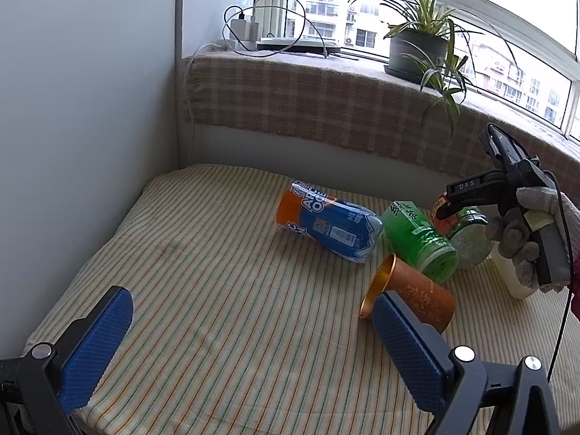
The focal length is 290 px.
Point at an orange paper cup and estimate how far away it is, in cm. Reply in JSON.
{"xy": [414, 295], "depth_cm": 22.7}
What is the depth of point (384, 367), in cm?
22.3
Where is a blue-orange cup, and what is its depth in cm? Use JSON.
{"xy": [327, 227], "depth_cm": 32.9}
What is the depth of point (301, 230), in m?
0.35
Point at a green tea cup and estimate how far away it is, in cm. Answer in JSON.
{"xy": [419, 238], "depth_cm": 30.1}
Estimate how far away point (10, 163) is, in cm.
21.4
